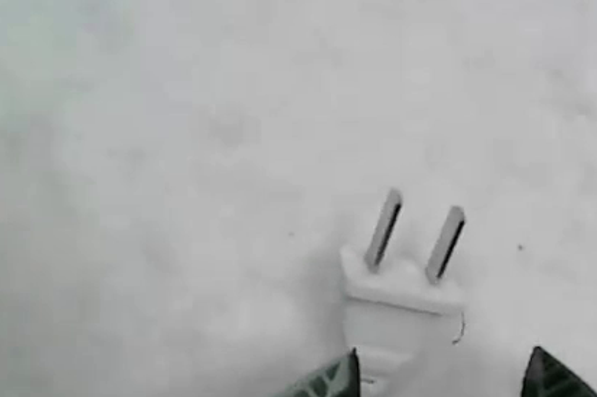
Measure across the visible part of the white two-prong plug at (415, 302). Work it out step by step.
Actual size ~ 2.7 cm
Edge pixels: (345, 301), (463, 303)
Size in pixels = sqrt((463 - 345)**2 + (303 - 301)**2) = 118 px
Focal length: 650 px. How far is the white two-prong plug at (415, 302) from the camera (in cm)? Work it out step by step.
Depth = focal length * actual size / size in pixels = 650 * 2.7 / 118 = 14.9 cm
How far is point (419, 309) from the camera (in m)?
0.140
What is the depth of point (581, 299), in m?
0.150
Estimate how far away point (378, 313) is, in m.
0.139
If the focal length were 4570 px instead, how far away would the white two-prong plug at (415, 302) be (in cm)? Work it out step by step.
Depth = focal length * actual size / size in pixels = 4570 * 2.7 / 118 = 104.6 cm
